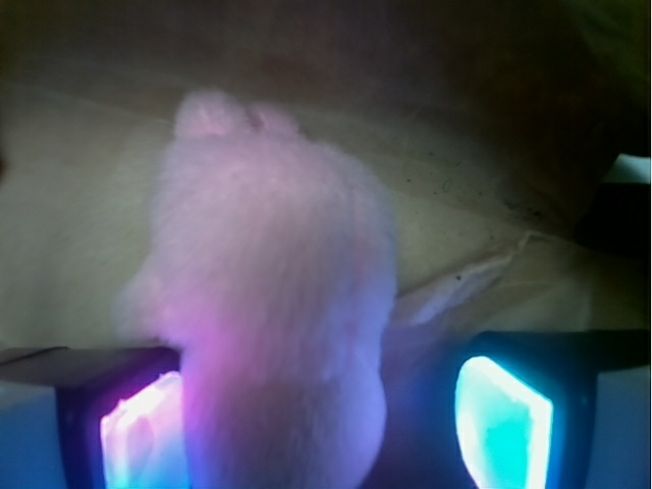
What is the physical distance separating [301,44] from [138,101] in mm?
41

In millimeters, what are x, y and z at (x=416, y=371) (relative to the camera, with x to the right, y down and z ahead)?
(25, 28, 77)

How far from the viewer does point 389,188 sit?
0.080m

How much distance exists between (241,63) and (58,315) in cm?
7.3

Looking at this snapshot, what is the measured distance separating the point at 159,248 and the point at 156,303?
12 millimetres

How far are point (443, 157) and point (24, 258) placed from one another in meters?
0.103

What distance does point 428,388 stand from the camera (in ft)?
0.252

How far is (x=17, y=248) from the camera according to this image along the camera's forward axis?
75 millimetres

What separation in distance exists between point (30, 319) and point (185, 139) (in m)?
0.056

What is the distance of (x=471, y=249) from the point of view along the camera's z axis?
7.9 cm

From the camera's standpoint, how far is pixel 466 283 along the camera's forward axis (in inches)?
3.12

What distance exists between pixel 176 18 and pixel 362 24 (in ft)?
0.141

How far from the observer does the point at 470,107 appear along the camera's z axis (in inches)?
3.06

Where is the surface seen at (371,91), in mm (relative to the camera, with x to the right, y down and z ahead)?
(15, -38, 79)

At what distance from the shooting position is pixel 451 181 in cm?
8.0

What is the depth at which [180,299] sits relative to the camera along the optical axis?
0.236 feet

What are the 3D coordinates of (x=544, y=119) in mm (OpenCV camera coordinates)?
(56, -31, 76)

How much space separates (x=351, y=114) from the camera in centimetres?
8.1
